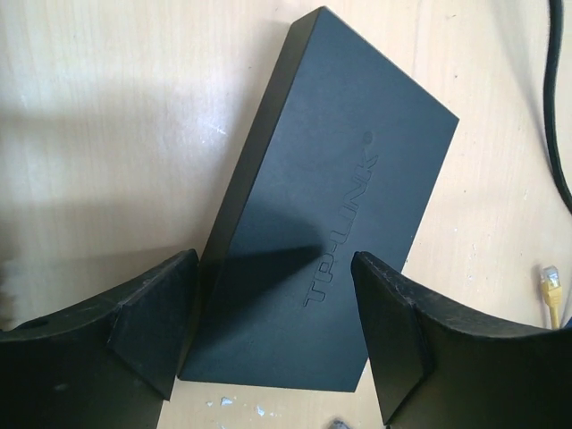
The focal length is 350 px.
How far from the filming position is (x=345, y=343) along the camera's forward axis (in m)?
0.17

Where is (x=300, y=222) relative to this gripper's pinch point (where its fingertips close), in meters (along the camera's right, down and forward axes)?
(0.011, -0.015, -0.004)

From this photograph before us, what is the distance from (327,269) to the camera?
0.518 feet

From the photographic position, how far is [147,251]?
142 millimetres

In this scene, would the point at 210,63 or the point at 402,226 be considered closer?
the point at 210,63

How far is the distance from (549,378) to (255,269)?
0.10m

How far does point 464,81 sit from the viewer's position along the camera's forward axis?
0.21 meters

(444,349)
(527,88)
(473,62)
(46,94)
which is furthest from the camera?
(527,88)

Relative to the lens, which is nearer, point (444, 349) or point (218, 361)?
point (444, 349)

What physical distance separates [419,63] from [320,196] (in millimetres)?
108

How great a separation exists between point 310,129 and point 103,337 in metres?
0.10

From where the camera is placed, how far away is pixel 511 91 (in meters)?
0.24

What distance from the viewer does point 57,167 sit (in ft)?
0.40

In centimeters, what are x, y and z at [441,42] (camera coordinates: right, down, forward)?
(8.7, -10.1, 19.8)

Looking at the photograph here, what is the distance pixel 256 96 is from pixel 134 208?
0.07m

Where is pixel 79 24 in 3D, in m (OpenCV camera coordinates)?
(-0.071, -0.066, 0.117)

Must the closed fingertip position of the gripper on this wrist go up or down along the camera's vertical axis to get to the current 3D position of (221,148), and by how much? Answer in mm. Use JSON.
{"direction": "up", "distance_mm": 46}

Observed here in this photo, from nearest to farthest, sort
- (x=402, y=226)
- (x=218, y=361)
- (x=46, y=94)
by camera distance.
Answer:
(x=46, y=94), (x=218, y=361), (x=402, y=226)

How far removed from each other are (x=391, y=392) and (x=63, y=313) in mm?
91

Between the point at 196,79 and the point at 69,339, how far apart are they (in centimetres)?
10.8

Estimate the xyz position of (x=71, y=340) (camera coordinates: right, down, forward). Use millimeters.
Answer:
(-41, 23, 65)

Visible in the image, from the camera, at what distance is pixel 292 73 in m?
0.13

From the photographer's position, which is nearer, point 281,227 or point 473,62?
point 281,227

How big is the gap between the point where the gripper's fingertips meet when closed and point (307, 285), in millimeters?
19

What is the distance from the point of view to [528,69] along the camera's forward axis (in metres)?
0.24

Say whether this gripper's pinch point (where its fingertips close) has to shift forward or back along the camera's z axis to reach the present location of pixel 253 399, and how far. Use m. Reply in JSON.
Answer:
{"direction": "forward", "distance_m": 0.031}

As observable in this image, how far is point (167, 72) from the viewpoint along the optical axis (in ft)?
0.44
